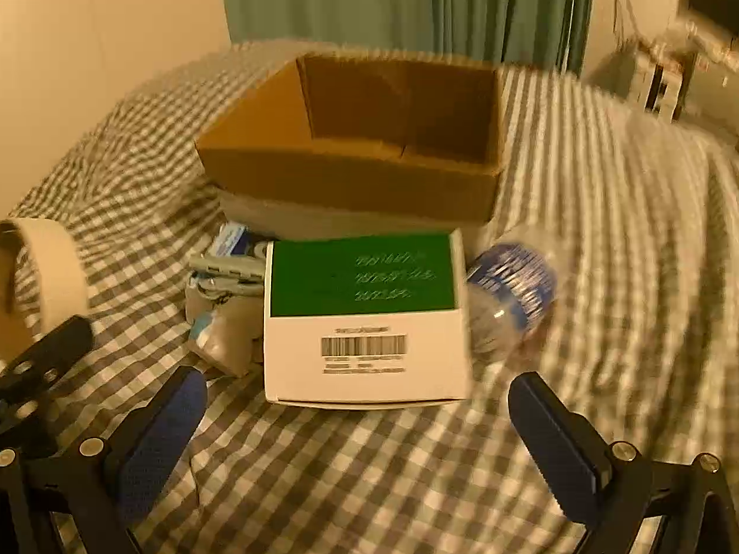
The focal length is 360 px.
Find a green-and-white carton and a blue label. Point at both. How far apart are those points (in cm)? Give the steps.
Green-and-white carton: at (365, 324), depth ≈ 15.0 cm
Blue label: at (512, 289), depth ≈ 20.4 cm
Difference in the image plane ≈ 9.0 cm
Depth difference = 20.4 - 15.0 = 5.4 cm
Straight-line distance = √(difference in the image plane² + depth difference²) = √(9.0² + 5.4²) = 10.5 cm
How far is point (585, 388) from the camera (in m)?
0.196
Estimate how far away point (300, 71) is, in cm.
34.8
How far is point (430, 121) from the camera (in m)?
0.358
